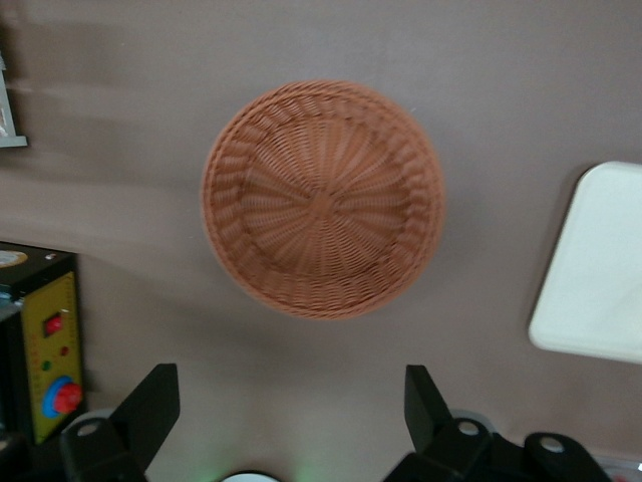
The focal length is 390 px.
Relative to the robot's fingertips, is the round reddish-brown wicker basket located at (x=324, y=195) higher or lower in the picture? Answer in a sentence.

In the picture, the round reddish-brown wicker basket located at (x=324, y=195) appears higher than the robot's fingertips.

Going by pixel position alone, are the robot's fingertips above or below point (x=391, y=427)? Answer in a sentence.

The robot's fingertips appear above point (x=391, y=427) in the camera image.

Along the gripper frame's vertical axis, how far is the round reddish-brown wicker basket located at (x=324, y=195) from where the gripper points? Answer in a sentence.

The gripper should go 6.0 centimetres up.

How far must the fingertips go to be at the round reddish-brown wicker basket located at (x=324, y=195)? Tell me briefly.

About 36.4 centimetres from the round reddish-brown wicker basket.

